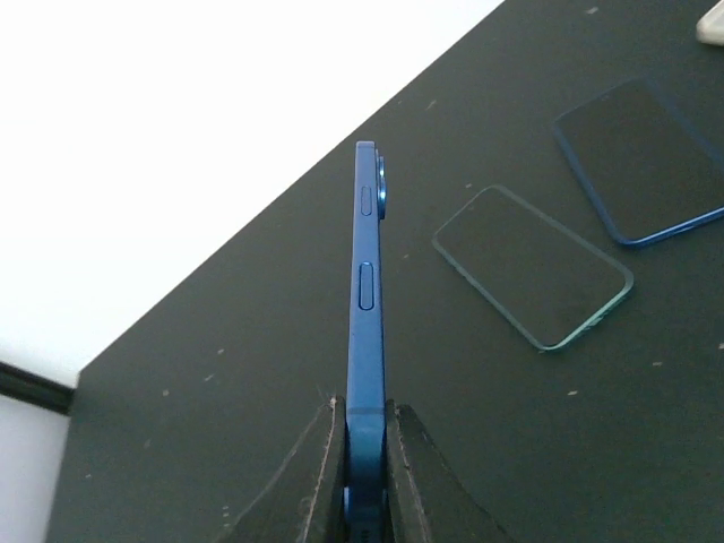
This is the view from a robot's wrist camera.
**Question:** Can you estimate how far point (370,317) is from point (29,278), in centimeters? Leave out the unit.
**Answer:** 63.1

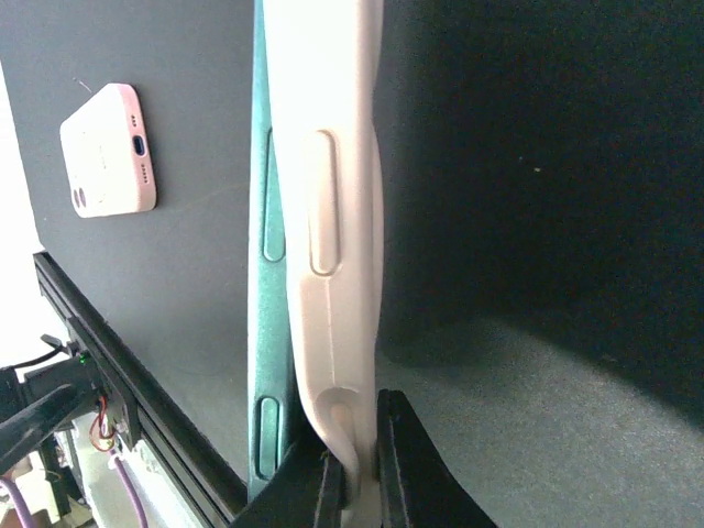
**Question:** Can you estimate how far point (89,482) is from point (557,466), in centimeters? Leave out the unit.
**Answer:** 87.7

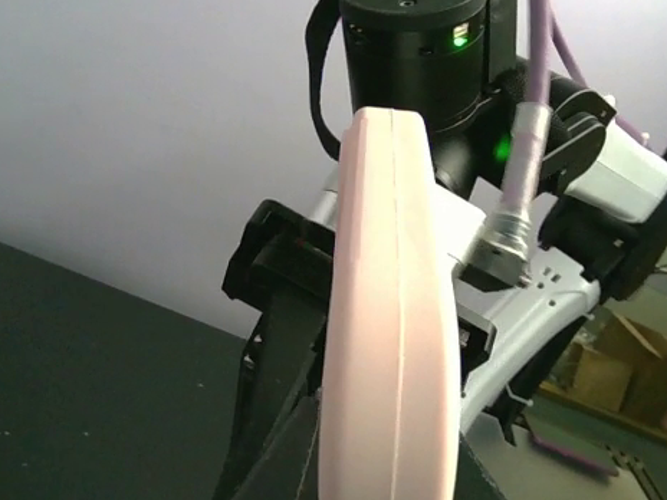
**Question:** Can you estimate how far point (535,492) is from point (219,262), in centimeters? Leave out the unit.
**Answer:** 51.4

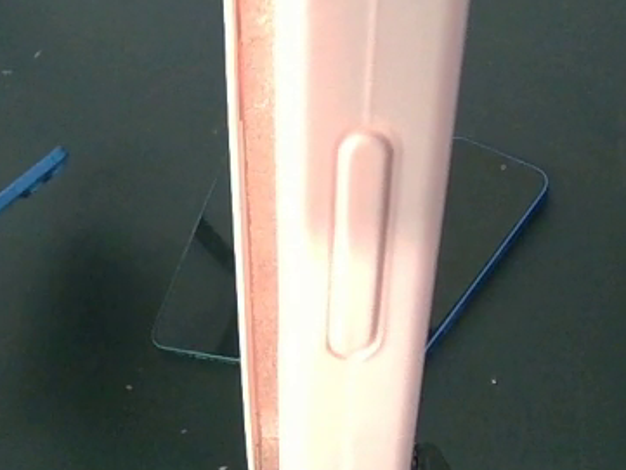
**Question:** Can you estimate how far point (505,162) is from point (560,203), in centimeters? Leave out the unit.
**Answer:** 3.9

